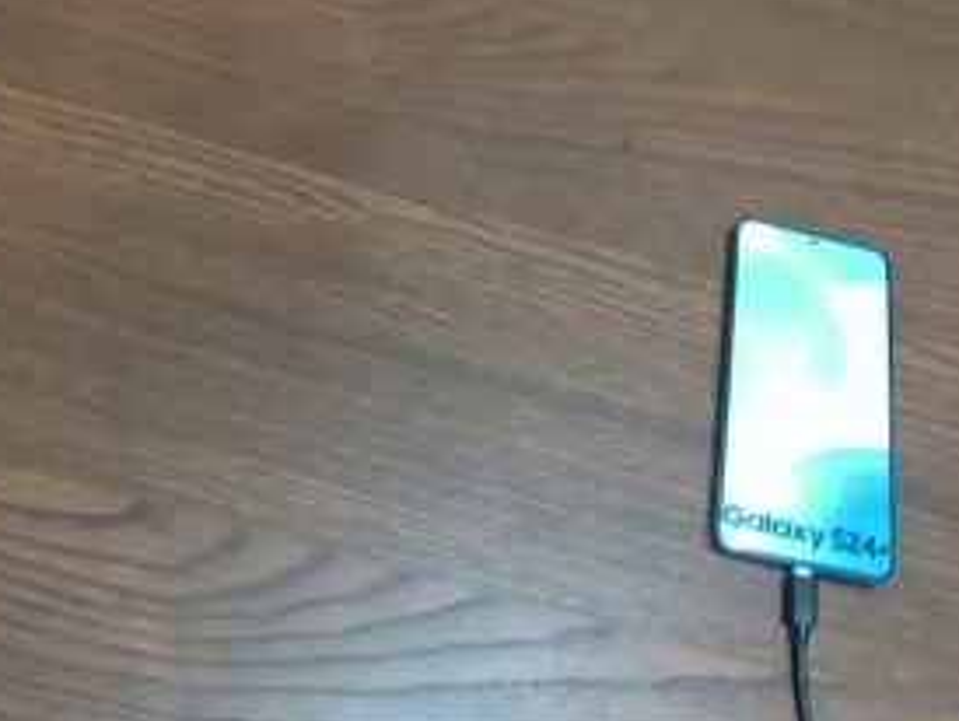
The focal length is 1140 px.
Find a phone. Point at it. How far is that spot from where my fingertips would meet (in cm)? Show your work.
Where the fingertips would meet: pixel (446, 670), depth ≈ 9.5 cm
Phone: pixel (810, 456), depth ≈ 47.3 cm
Forward = object depth − fingertip depth = 47.3 − 9.5 = 37.8 cm
Right of the fingertips ≈ 14.7 cm
Down from the fingertips ≈ 4.5 cm
Total distance = √(forward² + right² + down²) = √(37.8² + 14.7² + 4.5²) = 40.8 cm
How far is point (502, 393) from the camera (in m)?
0.470
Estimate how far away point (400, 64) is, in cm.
54.2
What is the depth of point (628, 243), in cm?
51.7
